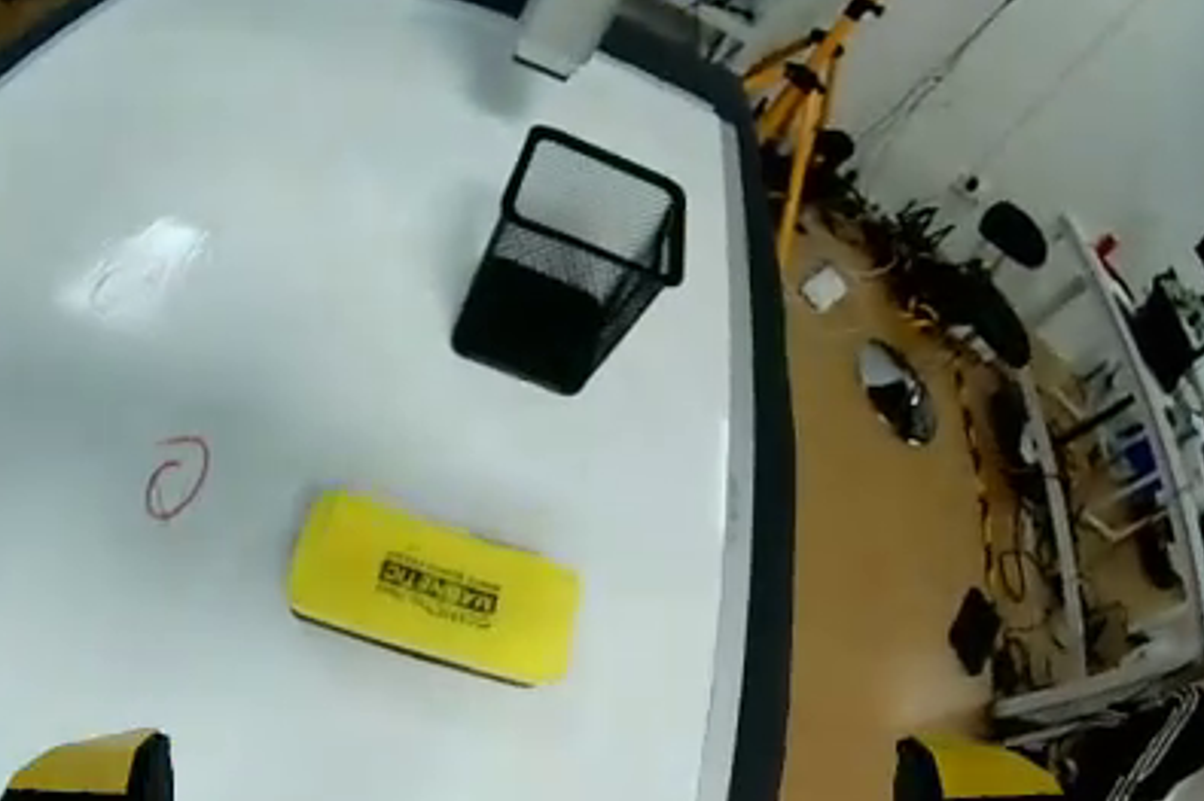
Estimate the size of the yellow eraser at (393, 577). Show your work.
Physical span: about 11.0 cm
Endpoints: (297, 545), (572, 636)
Span in the image = sqrt((572 - 297)^2 + (636 - 545)^2) = 290 px
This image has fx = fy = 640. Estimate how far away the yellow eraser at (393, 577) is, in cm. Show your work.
Depth = focal length * physical span / span in the image = 640 * 11.0 / 290 = 24.3 cm
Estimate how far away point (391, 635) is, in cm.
22.2
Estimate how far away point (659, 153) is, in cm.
47.0
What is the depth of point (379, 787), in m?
0.219
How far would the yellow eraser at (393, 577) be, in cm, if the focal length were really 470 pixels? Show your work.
Depth = focal length * physical span / span in the image = 470 * 11.0 / 290 = 17.8 cm
